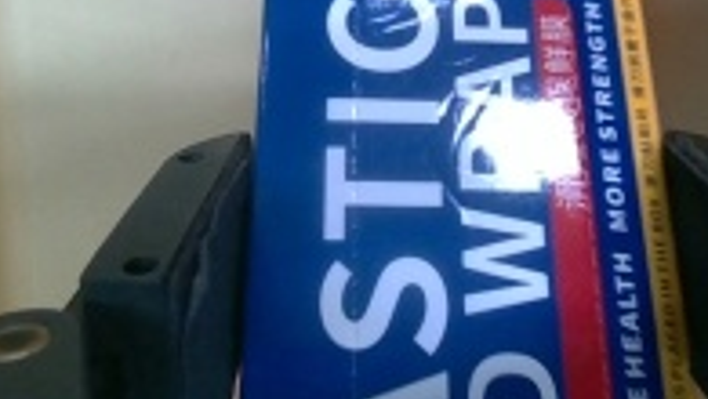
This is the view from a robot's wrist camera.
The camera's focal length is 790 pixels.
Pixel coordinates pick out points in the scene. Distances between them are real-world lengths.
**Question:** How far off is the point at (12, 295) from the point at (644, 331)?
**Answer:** 20.1 centimetres

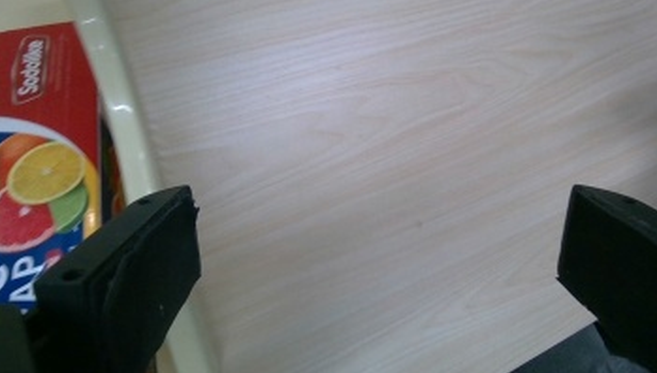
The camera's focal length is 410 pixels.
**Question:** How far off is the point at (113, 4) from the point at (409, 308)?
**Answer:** 30.7 centimetres

